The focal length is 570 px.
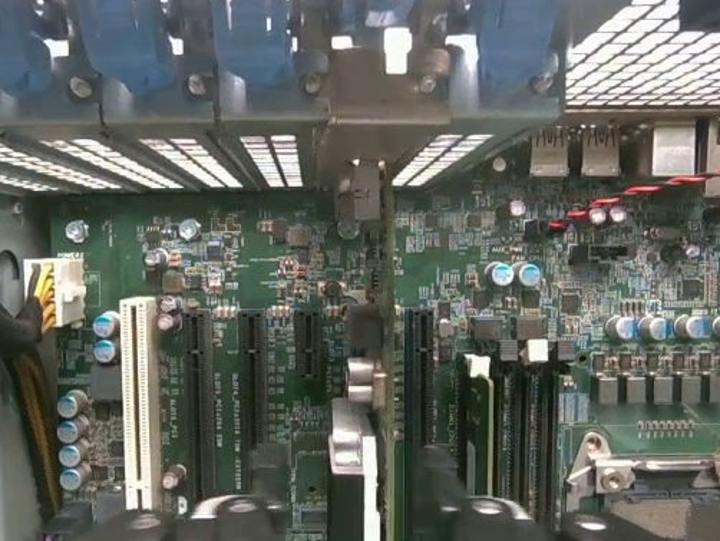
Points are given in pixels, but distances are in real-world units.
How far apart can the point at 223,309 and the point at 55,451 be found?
8.1cm

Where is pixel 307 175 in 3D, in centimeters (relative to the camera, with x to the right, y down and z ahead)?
(-1.6, -2.8, 17.0)

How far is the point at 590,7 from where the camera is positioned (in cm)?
10.1

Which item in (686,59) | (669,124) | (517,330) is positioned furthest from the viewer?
(517,330)

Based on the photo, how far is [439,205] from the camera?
212mm

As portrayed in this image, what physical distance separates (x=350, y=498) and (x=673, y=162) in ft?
0.48

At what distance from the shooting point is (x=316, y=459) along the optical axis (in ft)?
0.69

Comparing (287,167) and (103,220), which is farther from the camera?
(103,220)

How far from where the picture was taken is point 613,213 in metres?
0.21

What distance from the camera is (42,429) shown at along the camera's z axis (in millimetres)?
191

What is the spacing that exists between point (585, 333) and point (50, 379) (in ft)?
0.65

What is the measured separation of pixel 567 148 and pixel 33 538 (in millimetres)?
235

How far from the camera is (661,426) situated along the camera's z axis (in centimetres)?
21.9

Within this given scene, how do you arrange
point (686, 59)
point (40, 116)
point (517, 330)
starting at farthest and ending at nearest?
point (517, 330) > point (686, 59) > point (40, 116)

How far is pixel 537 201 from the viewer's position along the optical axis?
214 millimetres

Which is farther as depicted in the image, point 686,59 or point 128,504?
point 128,504

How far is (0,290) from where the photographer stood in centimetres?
18.1

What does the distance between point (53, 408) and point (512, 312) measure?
173mm

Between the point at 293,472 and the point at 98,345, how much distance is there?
0.09m

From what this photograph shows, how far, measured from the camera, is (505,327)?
21.4 cm

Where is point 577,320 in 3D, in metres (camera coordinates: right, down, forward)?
(0.081, 0.019, 0.217)

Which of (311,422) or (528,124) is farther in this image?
(311,422)

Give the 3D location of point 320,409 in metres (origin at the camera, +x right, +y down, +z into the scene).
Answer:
(-0.015, 0.052, 0.210)
